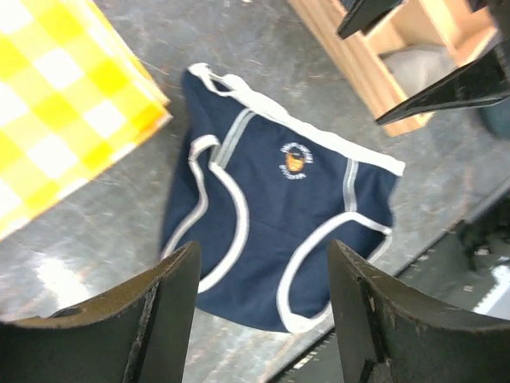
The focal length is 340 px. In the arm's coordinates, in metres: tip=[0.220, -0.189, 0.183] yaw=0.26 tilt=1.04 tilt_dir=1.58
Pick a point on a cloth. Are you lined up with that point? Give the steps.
Cloth: at (268, 187)
Going straight down, the gripper lands at: (192, 246)
Gap right in the image ≈ 0.075 m
Gap up in the image ≈ 0.059 m
Image right, in the arm's axes = (cos(yaw), sin(yaw)) = (cos(0.26), sin(0.26)) = (0.966, 0.257)
Image up, in the arm's axes = (-sin(yaw), cos(yaw)) = (-0.257, 0.966)
Move = gap right × image right + gap up × image up = 0.075 × (0.966, 0.257) + 0.059 × (-0.257, 0.966) = (0.057, 0.076) m
Target = tip + move = (0.220, -0.189) + (0.057, 0.076) = (0.277, -0.113) m
Length of the move = √(0.057² + 0.076²) = 0.095 m
Lined up (within 0.02 m)? 0.095 ≥ 0.02, so no
